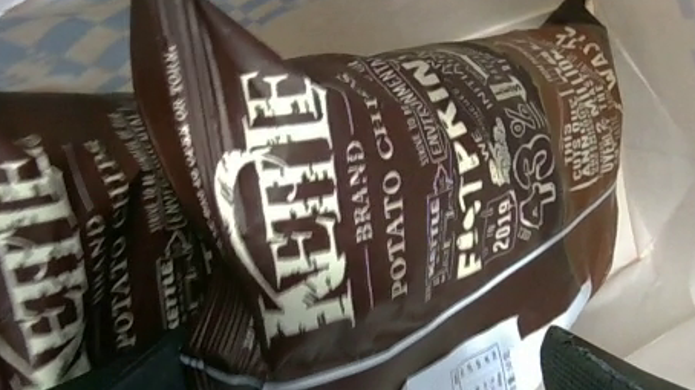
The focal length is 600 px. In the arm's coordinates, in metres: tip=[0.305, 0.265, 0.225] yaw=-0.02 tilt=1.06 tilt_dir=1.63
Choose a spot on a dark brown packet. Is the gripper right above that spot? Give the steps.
Dark brown packet: at (388, 219)
Where the gripper would land: (363, 331)
Offset right in the picture ≈ 0.009 m
Offset up in the picture ≈ 0.023 m
Picture right, in the arm's axes = (cos(yaw), sin(yaw)) = (cos(-0.02), sin(-0.02)) = (1.000, -0.020)
Picture up, in the arm's axes = (-sin(yaw), cos(yaw)) = (0.020, 1.000)
Move = offset right * picture right + offset up * picture up = 0.009 * (1.000, -0.020) + 0.023 * (0.020, 1.000) = (0.009, 0.023) m
Goal = tip + move = (0.305, 0.265) + (0.009, 0.023) = (0.314, 0.288) m
Distance to move = sqrt(0.009^2 + 0.023^2) = 0.025 m
Lined up (within 0.02 m)? 0.025 >= 0.02, so no
